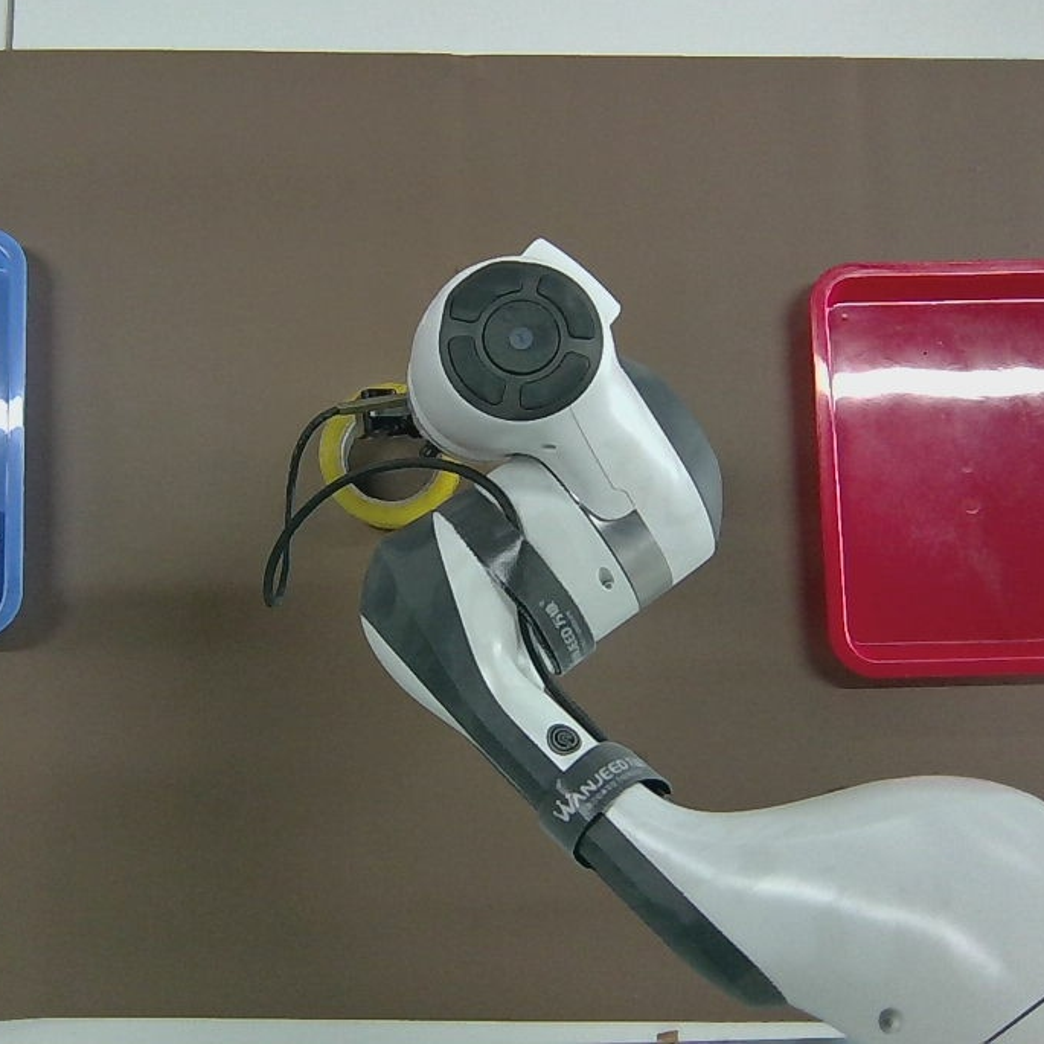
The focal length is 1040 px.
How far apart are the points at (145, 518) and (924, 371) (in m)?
0.652
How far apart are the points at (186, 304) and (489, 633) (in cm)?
53.1
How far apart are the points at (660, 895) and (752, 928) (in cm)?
3.5
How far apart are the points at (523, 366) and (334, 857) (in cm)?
52.9
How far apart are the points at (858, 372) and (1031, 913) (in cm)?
60.1
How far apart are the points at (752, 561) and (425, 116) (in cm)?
46.3
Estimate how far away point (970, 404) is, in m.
0.859
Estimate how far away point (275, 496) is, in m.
0.856
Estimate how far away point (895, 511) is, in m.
0.850
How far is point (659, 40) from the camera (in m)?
0.906
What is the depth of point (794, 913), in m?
0.367
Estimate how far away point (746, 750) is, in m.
0.838
